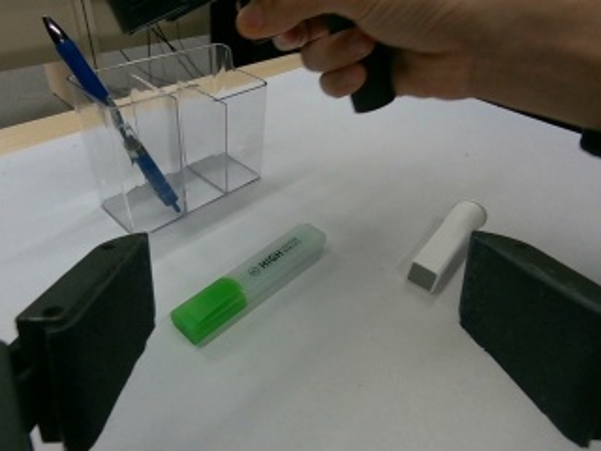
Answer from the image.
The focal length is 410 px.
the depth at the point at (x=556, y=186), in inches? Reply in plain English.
Its depth is about 15.8 in.
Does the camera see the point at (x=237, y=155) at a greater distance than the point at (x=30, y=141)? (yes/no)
No.
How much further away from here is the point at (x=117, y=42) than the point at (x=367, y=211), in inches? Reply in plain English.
The point at (x=117, y=42) is farther by 48.7 in.
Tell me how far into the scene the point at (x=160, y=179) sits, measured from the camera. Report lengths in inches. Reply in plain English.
That's 10.8 in.
